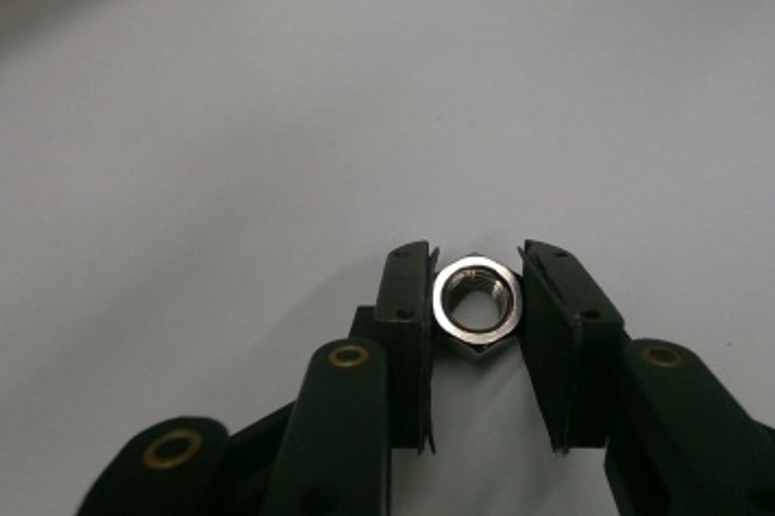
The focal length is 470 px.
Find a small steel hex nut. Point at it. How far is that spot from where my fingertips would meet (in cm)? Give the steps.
Where the fingertips would meet: pixel (468, 286), depth ≈ 11.4 cm
Small steel hex nut: pixel (473, 273), depth ≈ 9.4 cm
Ahead = object depth − fingertip depth = 9.4 − 11.4 = -2.0 cm
Right of the fingertips ≈ -0.1 cm
Down from the fingertips ≈ -0.4 cm
Straight-line distance = √(ahead² + right² + down²) = √((-2.0)² + (-0.1)² + (-0.4)²) = 2.0 cm
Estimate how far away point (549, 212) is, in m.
0.126
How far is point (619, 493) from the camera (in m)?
0.069
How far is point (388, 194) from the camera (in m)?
0.128
